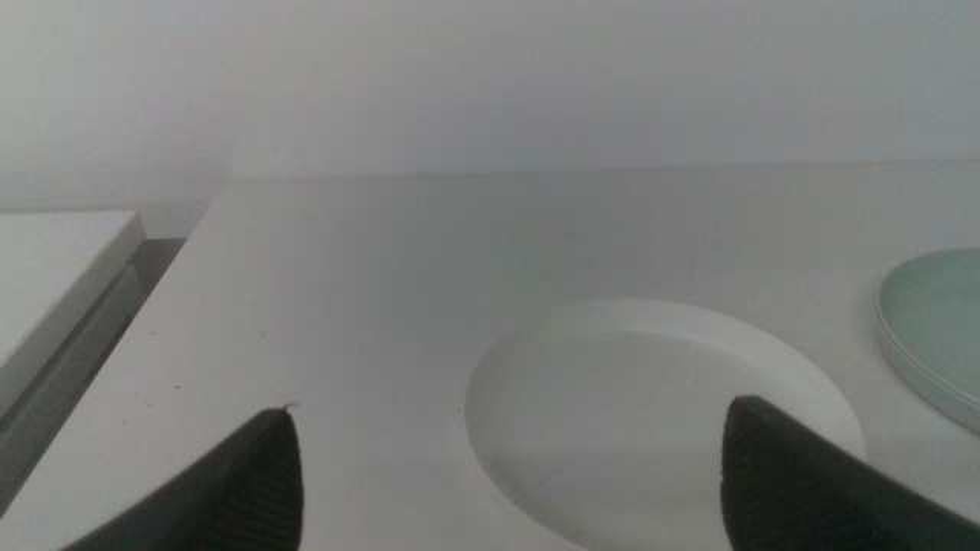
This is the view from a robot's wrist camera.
- sideways alignment to the white slab located at column 339, row 297: Left: 11 cm
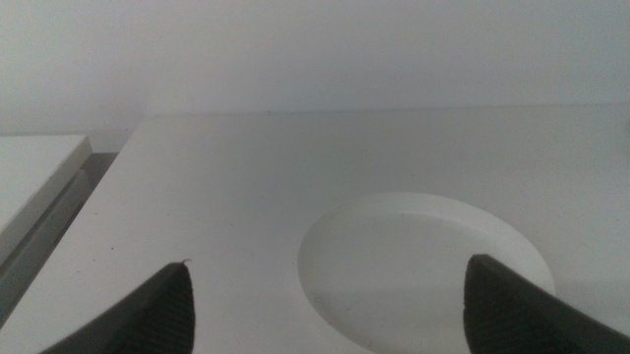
- sideways alignment to the white slab located at column 220, row 186: Left: 10 cm
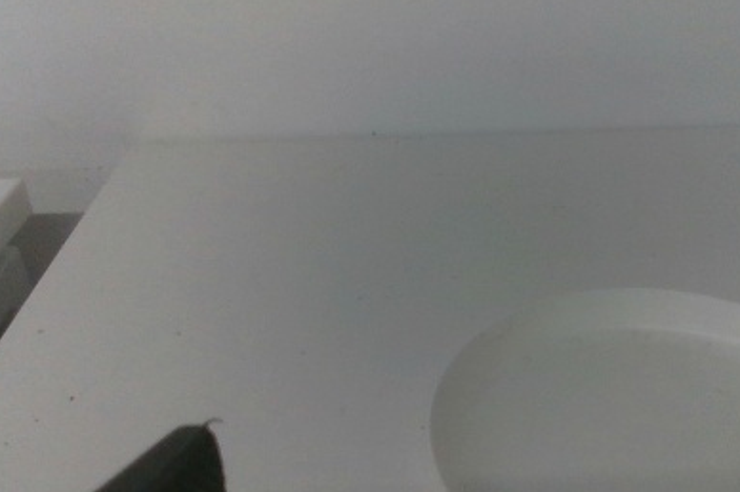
- sideways alignment to the white slab located at column 277, row 279: Left: 10 cm
